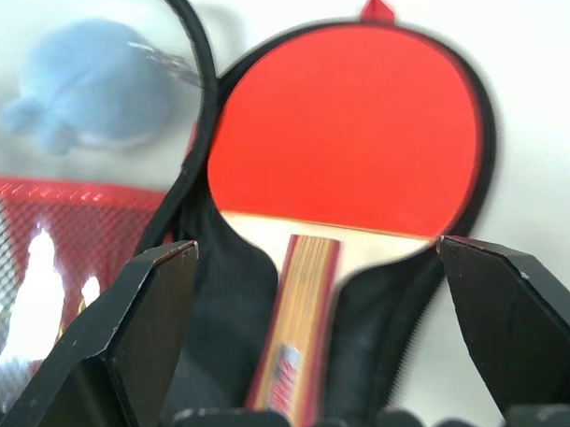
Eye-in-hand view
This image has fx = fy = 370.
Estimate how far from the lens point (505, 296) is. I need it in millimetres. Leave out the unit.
74
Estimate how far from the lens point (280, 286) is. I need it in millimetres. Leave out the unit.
183
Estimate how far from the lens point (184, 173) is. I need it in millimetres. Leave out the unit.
199
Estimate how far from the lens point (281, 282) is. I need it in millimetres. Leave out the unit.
183
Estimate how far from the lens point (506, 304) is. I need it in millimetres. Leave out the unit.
74
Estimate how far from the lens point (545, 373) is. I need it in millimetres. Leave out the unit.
64
